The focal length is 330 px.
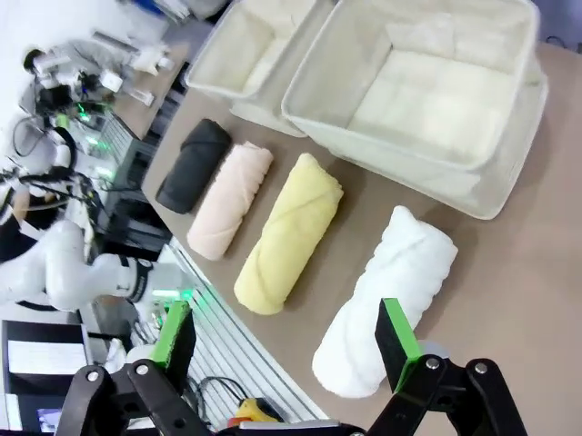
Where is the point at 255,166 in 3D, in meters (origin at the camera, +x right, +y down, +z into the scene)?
(-0.060, -0.096, 0.542)

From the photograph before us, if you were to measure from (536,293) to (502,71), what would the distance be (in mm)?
281

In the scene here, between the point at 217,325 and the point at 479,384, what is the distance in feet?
2.534

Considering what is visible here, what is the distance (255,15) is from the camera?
1.977 feet

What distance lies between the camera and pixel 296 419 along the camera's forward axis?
585mm

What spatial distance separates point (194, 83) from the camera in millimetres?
600

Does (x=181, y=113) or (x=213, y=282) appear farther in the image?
(x=181, y=113)

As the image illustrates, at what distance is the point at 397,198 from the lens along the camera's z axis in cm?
40.8

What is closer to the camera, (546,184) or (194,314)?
(546,184)

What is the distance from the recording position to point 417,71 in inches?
16.70

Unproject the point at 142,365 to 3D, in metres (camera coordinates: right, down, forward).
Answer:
(-0.046, 0.044, 0.089)

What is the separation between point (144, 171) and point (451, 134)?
1.734m

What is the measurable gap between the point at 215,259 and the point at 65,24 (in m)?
4.576

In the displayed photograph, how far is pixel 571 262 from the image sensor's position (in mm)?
254

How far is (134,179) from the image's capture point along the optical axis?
174.0 centimetres

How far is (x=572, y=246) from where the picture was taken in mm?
256

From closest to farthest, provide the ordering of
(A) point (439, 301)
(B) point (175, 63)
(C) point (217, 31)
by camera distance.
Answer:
(A) point (439, 301)
(C) point (217, 31)
(B) point (175, 63)

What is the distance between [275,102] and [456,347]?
0.403m

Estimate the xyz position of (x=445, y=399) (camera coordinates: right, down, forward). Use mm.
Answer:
(49, 56, 88)

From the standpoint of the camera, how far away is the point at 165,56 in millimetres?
1662

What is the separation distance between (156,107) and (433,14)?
60.28 inches

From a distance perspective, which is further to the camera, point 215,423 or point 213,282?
point 215,423

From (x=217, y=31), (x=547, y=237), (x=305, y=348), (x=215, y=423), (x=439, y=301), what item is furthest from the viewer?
(x=215, y=423)
